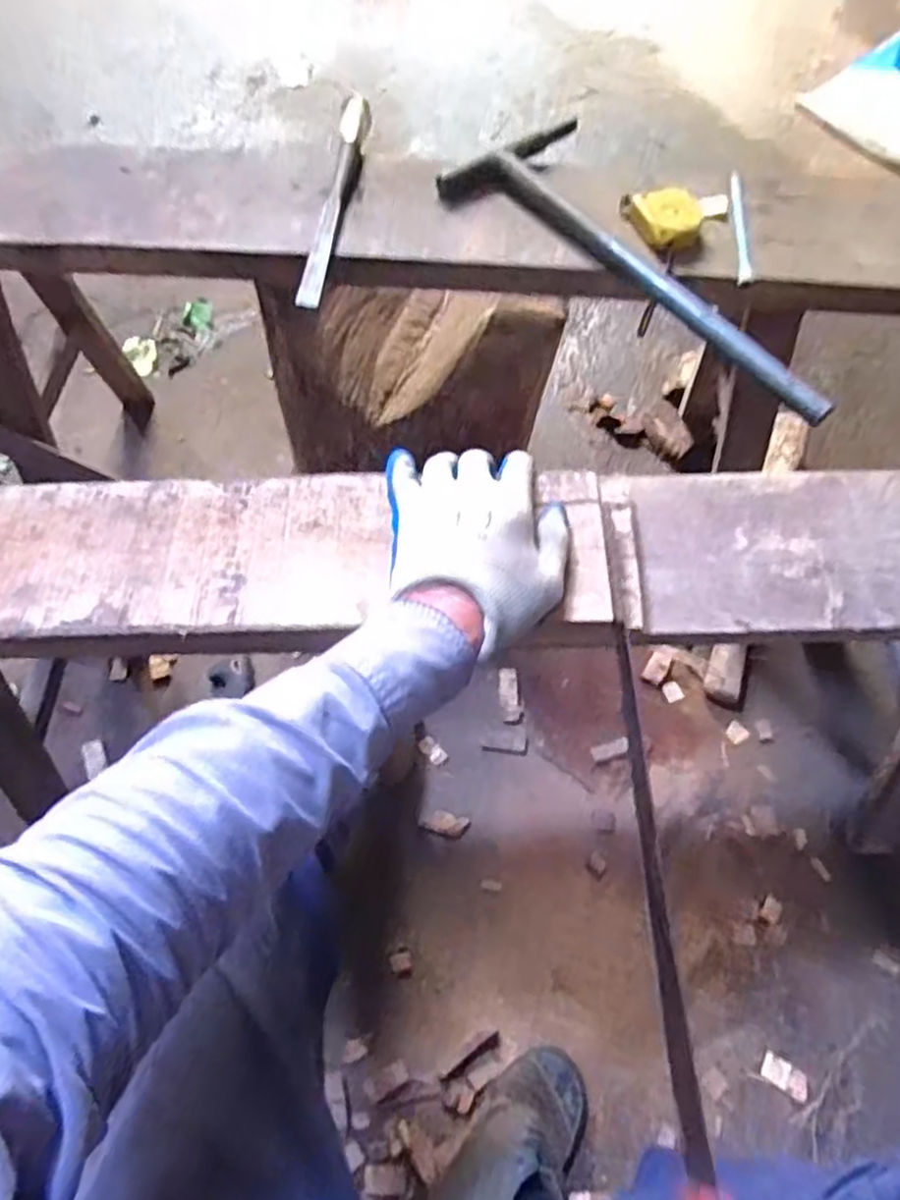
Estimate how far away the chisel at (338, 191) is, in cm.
64.1
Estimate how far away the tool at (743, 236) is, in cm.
64.1
